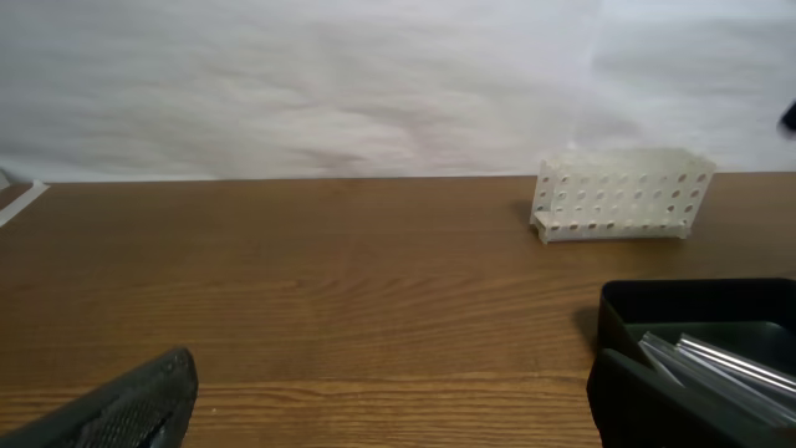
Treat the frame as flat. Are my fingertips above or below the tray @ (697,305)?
below

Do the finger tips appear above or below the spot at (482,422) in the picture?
above

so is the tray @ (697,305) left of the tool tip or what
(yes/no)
no

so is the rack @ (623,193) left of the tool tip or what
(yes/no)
no

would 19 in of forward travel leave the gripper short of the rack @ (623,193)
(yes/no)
no

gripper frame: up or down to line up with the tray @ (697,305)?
down

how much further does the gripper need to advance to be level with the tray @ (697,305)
21.3 cm

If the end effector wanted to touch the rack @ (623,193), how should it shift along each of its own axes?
right 25.1 cm / down 9.2 cm / forward 35.3 cm

